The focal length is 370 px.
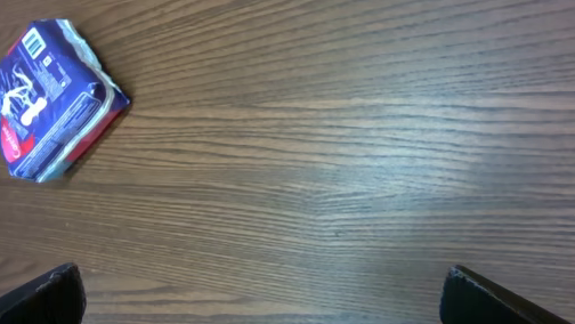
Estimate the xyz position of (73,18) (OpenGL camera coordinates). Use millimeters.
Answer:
(-246, 165, -400)

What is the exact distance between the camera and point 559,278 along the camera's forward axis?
0.246m

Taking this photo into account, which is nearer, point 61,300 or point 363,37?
point 61,300

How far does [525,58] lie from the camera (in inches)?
10.25

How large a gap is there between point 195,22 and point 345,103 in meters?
0.168

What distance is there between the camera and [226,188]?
1.062ft

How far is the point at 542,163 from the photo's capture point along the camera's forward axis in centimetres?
25.3

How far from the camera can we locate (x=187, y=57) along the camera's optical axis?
0.347m

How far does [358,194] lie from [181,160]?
163 millimetres

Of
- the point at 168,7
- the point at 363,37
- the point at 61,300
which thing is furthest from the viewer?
the point at 168,7

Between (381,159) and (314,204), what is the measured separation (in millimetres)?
63

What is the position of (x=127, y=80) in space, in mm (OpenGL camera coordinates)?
(-166, 84, -368)

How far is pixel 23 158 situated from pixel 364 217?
314 mm

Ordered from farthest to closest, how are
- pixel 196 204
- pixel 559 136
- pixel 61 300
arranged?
1. pixel 196 204
2. pixel 559 136
3. pixel 61 300

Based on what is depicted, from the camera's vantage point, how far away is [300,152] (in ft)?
1.001

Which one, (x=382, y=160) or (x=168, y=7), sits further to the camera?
(x=168, y=7)

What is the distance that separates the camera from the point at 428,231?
10.69 inches

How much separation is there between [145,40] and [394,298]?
327 mm

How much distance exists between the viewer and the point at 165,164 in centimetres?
34.5

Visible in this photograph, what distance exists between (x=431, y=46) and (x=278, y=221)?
17.9cm

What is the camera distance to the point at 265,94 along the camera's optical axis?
1.046 feet

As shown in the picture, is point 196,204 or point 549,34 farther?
point 196,204

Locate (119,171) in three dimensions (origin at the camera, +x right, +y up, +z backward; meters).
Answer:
(-0.170, -0.010, -0.362)
